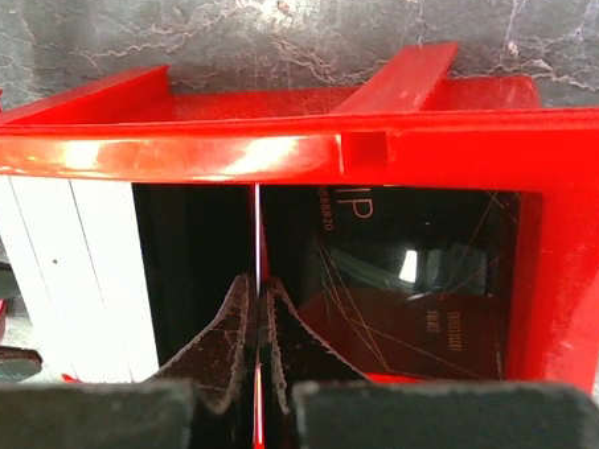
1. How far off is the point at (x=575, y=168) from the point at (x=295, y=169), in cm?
Around 4.1 cm.
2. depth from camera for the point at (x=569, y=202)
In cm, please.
Maybe 7.9 cm.
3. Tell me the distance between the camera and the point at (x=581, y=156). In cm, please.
7.4 cm from the camera.
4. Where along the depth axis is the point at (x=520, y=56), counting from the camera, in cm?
The point at (x=520, y=56) sits about 13.8 cm away.
